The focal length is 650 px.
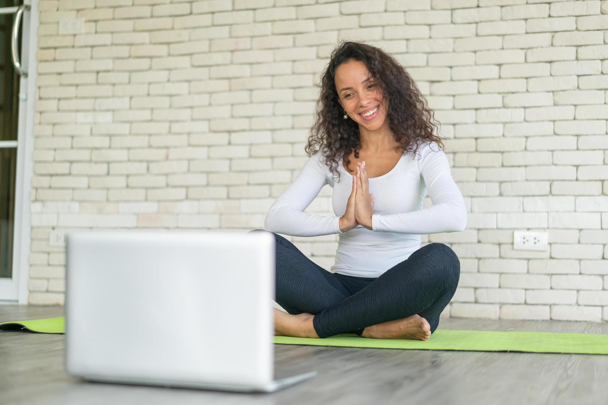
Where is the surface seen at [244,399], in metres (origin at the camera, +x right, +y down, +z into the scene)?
(-0.11, 0.36, 1.17)

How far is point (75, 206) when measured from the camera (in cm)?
396

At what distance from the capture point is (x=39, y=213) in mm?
4004

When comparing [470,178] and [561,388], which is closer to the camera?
[561,388]

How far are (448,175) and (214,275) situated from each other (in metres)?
1.40

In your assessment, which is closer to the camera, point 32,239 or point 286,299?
point 286,299

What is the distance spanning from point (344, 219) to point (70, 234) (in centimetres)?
117

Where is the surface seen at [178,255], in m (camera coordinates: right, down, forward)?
(-0.22, 0.09, 1.14)

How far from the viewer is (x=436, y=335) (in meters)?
2.34

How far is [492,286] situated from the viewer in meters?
3.36

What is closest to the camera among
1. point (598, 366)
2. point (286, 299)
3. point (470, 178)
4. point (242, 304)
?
point (242, 304)

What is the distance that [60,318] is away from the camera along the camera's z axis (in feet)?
9.23

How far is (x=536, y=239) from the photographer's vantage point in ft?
10.9

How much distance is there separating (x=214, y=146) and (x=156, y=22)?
866 mm

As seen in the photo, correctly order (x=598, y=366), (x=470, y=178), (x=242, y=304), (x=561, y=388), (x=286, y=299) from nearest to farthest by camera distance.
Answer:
1. (x=242, y=304)
2. (x=561, y=388)
3. (x=598, y=366)
4. (x=286, y=299)
5. (x=470, y=178)

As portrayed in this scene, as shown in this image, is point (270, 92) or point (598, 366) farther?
point (270, 92)

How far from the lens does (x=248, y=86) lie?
3.77 metres

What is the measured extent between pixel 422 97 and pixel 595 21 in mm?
1256

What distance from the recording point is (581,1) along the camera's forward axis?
3.33 metres

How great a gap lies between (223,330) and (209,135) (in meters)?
2.79

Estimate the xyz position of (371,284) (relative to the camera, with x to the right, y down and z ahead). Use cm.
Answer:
(21, 26, 204)

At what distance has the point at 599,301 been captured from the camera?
3.24m

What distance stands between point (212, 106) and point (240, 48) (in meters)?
0.38
